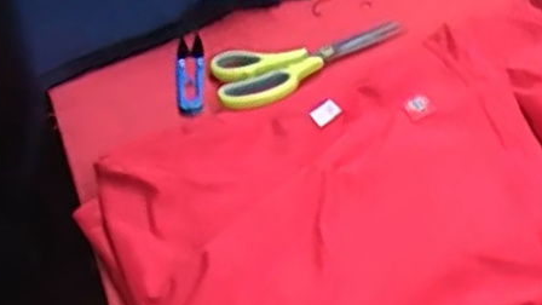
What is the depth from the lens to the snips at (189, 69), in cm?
72.9
